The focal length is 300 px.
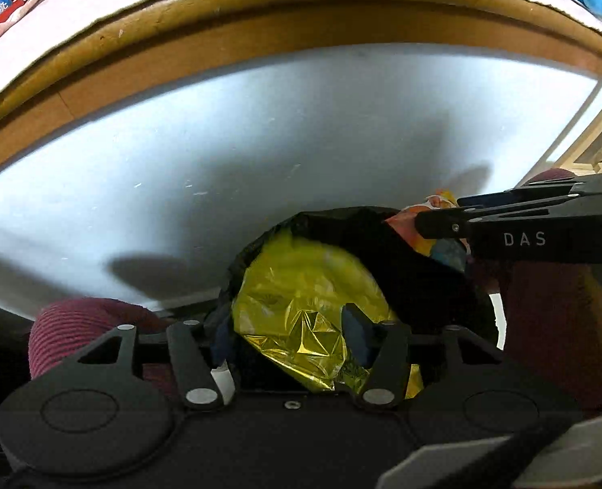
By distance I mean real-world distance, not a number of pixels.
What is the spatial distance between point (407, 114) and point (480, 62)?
4.55 inches

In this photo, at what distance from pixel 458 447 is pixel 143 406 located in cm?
6.3

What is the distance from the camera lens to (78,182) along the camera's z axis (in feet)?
0.90

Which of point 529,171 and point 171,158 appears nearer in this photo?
point 171,158

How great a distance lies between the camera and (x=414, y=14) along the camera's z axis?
0.17 metres

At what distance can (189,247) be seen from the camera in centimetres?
47.3

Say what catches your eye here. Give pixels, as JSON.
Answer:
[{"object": "black-lined bin", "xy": [374, 232]}, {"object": "crinkled gold foil wrapper", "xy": [294, 304]}]

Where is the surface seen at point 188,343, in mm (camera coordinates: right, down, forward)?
(-34, 30, 84)

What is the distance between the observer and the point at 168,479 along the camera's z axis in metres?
0.04

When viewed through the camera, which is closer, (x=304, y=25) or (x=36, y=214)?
(x=304, y=25)

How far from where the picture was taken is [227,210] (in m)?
0.41

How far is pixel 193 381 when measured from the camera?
65mm

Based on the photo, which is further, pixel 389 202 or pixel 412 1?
pixel 389 202

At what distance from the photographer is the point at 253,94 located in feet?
0.82

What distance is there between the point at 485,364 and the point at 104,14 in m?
0.26

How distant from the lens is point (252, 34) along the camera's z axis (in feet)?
0.57

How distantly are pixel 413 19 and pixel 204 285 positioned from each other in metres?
0.61

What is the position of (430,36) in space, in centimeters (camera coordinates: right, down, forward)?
(11.2, -17.6, 19.4)
